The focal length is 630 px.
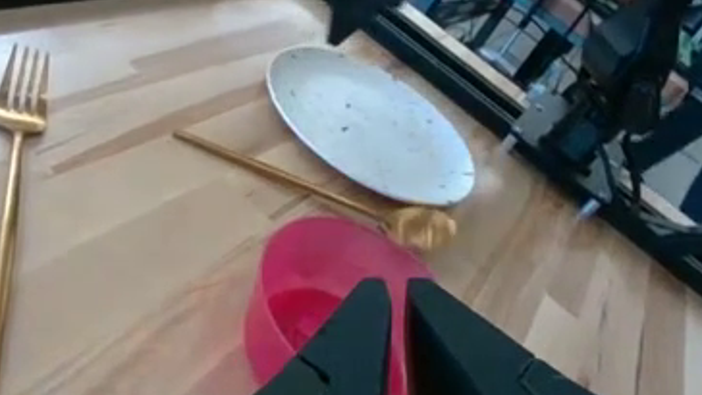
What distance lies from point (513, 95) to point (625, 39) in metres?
0.18

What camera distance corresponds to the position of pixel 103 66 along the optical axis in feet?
1.42

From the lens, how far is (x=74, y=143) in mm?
365

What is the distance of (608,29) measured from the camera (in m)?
0.62

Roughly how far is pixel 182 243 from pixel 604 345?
0.34 metres

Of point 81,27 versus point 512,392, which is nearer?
point 512,392

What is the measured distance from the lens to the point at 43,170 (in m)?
0.34

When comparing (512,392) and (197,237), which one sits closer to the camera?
(512,392)

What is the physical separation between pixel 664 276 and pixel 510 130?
22.1 centimetres

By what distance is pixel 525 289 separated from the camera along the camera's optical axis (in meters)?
0.49

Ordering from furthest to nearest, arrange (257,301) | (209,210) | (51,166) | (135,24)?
(135,24)
(209,210)
(51,166)
(257,301)

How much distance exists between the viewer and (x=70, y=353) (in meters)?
0.27

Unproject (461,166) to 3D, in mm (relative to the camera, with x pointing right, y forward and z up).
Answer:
(102, 576, 28)

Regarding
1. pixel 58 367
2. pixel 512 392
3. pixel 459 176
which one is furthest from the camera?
pixel 459 176

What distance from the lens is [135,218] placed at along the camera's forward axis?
1.139 ft

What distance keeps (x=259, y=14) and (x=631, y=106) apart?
0.38m

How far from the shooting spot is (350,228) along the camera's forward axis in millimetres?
361

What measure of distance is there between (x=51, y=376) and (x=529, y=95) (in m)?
0.61

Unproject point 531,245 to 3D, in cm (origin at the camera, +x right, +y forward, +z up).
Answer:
(15.9, 54.9, -4.3)

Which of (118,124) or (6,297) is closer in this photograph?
(6,297)

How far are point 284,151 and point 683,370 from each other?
1.252 ft

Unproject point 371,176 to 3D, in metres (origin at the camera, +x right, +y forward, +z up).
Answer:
(0.016, 0.494, 0.017)

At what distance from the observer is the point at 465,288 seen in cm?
45.4
